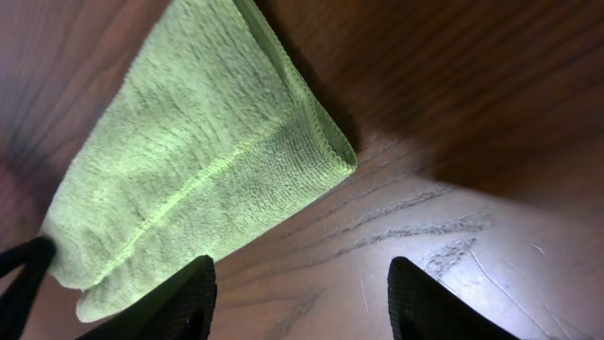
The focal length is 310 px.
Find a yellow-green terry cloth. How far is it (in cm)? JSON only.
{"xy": [217, 149], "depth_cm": 15.4}
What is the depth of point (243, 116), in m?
0.142
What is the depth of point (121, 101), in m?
0.171
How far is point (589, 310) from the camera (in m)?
0.104
